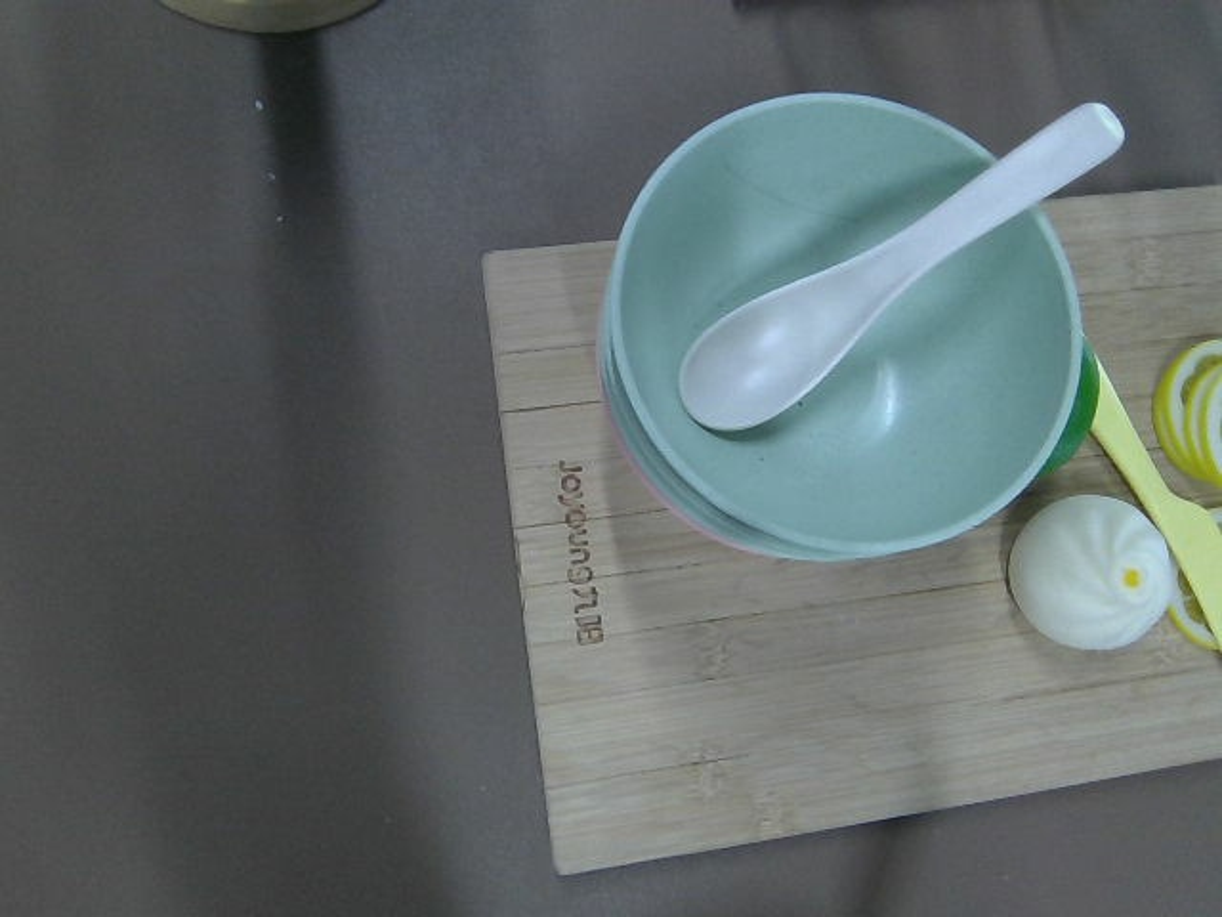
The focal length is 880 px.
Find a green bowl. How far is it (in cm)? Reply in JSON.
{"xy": [936, 402], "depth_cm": 28.9}
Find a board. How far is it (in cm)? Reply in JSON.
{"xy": [764, 709], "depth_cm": 34.3}
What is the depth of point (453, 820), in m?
0.334
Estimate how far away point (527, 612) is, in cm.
33.6
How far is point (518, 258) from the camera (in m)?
0.345
